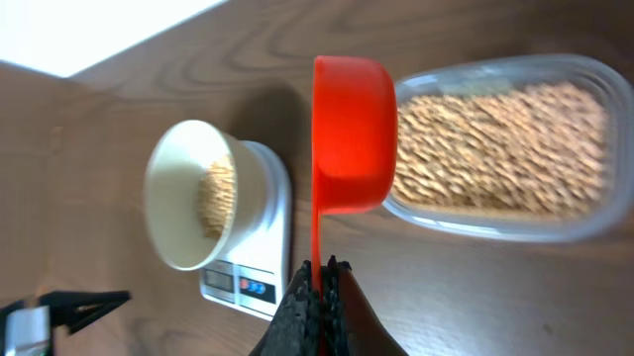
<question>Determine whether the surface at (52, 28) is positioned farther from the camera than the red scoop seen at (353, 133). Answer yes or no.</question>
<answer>yes</answer>
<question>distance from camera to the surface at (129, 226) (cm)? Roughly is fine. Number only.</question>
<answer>64</answer>
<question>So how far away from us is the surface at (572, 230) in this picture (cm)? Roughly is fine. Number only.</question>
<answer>19</answer>
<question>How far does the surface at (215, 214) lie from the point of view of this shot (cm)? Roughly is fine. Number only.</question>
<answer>41</answer>
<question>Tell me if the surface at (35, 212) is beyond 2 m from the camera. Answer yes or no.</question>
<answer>no</answer>
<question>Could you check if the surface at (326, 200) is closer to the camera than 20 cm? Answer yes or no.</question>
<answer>yes</answer>
